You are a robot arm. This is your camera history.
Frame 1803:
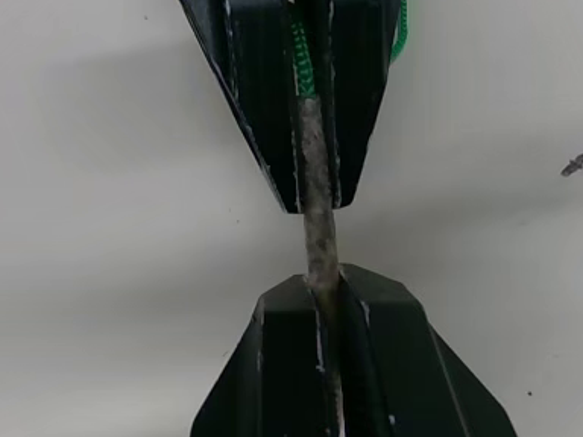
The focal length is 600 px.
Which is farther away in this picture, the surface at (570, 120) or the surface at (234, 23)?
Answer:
the surface at (570, 120)
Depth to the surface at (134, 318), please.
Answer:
13.1 centimetres
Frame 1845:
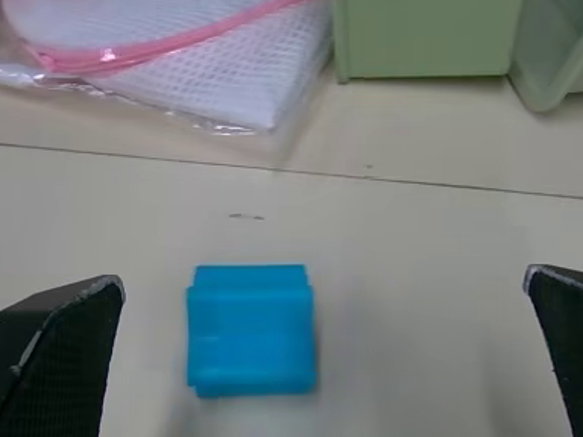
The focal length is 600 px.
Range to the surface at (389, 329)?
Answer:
16.0 centimetres
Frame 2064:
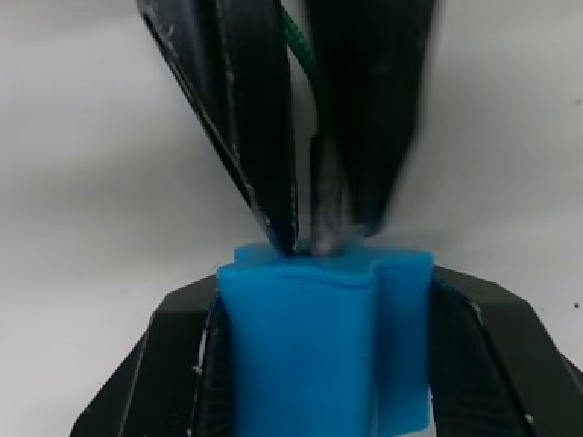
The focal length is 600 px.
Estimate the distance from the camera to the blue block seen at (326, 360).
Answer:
7.9 centimetres
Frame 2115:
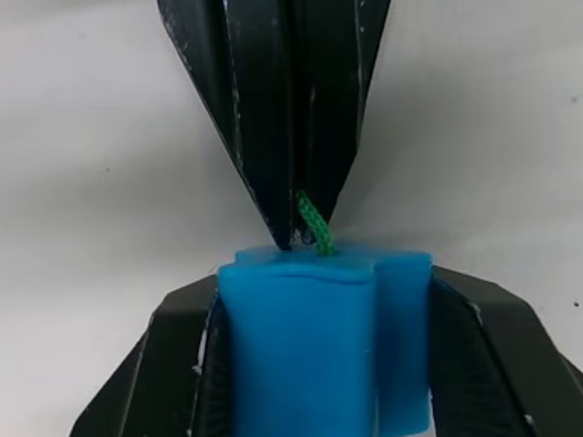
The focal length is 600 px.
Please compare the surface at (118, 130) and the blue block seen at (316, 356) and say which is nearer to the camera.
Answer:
the blue block seen at (316, 356)
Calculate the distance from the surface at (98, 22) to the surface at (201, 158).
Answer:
2.9 centimetres
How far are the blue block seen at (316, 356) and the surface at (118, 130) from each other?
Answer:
5.4 centimetres
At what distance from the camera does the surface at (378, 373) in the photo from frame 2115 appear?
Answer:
8.5 centimetres
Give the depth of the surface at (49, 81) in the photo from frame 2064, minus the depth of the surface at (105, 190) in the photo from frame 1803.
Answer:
-3.1 centimetres
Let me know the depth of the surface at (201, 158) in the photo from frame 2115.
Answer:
10.5 centimetres
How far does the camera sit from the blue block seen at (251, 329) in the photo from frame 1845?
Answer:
14.6 centimetres
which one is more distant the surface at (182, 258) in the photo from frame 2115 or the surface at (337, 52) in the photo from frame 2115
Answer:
the surface at (182, 258) in the photo from frame 2115
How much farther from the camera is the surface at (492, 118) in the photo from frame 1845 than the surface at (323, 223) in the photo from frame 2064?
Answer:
13.2 centimetres
